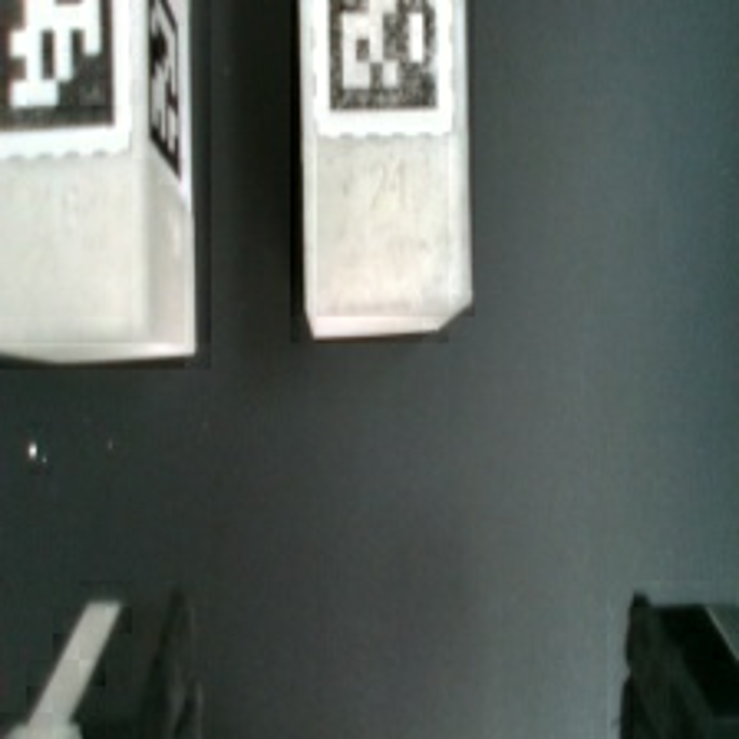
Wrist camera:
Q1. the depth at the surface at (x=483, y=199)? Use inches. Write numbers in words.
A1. five inches

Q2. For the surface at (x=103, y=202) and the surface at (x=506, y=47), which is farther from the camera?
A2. the surface at (x=506, y=47)

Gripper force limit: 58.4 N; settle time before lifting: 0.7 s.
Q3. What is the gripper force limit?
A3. The gripper force limit is 58.4 N.

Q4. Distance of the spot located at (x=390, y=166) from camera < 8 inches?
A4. yes

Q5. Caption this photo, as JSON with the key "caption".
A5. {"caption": "Two pale blocks with black-and-white marker tags on a dark grey surface, with gripper fingers at the lower edges"}

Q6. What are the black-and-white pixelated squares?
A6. They look like printed fiducial marker tags.

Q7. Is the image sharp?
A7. No, the image is rather soft and blurry, with visible compression artifacts.

